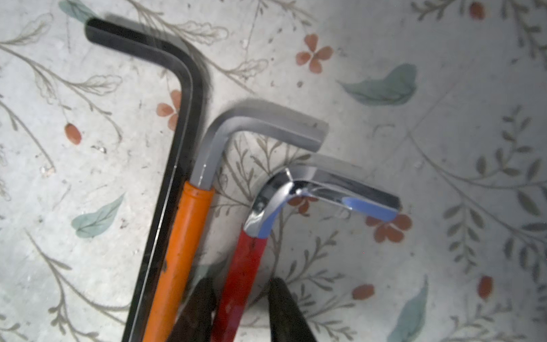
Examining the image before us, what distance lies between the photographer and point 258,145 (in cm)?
8.8

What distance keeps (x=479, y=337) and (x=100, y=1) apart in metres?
0.197

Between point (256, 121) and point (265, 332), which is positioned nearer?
point (256, 121)

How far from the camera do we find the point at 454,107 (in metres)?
0.094

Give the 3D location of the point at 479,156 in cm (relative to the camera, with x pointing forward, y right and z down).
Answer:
(9.8, 7.7, -0.6)

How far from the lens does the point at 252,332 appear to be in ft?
0.332

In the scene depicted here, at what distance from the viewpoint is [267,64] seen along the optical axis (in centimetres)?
8.3

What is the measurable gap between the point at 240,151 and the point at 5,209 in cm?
10.1

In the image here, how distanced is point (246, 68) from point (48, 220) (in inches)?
3.93

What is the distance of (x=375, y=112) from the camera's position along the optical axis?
0.298ft

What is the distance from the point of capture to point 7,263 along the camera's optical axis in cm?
8.4

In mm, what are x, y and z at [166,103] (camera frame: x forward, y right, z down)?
(81, -41, -24)

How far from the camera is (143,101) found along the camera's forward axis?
0.263 feet

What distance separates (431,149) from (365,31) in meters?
0.048

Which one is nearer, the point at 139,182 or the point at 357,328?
the point at 139,182

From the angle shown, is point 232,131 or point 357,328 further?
point 357,328

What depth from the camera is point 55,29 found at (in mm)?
72

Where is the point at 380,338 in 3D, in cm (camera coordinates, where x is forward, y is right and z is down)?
(10.8, 4.5, 6.7)

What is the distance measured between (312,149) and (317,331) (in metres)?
0.074

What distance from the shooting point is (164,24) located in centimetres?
7.6

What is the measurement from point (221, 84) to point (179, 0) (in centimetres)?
3.2
